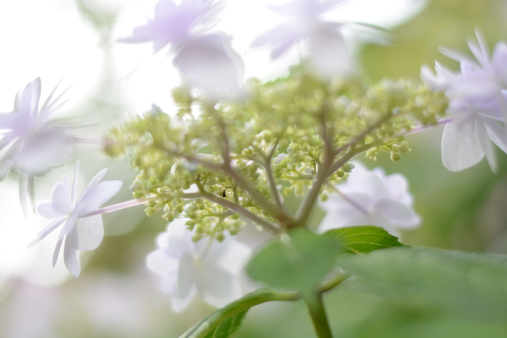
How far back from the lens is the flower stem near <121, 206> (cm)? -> Looks like 16.1 cm.
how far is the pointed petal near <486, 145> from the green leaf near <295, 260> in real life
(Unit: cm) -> Just about 6.9 cm.
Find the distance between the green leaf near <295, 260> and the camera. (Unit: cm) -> It's 12.2 cm away.
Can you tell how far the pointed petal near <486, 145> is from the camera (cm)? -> Depth: 15.0 cm.
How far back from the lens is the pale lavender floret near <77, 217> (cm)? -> Roughly 15.7 cm.
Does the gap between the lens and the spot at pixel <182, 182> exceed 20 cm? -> nope
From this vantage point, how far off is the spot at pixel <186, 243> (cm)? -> The depth is 19.6 cm.
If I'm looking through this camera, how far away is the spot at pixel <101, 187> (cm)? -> Roughly 16.1 cm.
